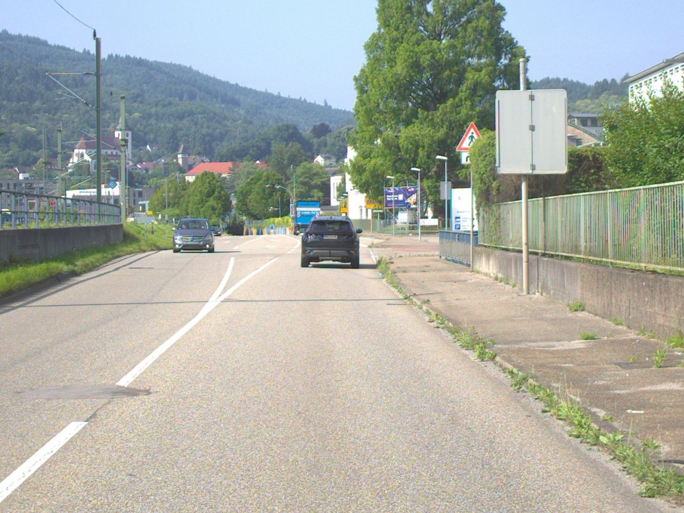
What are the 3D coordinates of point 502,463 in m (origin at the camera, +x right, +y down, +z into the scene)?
(1.06, 1.35, 10.91)

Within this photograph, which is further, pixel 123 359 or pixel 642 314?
pixel 642 314

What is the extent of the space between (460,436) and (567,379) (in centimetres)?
365

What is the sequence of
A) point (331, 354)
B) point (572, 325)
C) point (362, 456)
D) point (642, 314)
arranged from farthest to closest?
point (572, 325), point (642, 314), point (331, 354), point (362, 456)

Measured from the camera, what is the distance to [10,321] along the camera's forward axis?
24880mm

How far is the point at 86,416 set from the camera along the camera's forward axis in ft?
42.7

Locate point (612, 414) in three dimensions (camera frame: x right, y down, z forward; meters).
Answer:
(2.07, 1.21, 12.68)

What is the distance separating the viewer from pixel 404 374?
16922 mm

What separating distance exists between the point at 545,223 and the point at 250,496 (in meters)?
23.4

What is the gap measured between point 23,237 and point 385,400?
2841 centimetres

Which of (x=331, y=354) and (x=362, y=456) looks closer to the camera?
(x=362, y=456)

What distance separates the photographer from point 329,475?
10.1 meters

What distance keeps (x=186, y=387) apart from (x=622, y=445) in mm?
5409

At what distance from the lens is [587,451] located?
11337mm

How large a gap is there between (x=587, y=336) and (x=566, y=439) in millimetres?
9069

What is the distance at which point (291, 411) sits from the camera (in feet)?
44.3

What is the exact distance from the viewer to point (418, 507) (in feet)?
29.6

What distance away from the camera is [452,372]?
17.1m

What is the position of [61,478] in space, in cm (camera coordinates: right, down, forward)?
(-168, 132, 987)

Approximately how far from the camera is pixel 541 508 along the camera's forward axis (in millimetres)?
8936

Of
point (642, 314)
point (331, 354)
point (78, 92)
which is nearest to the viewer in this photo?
point (331, 354)

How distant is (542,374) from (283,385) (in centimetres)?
255

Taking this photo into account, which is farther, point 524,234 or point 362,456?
point 524,234
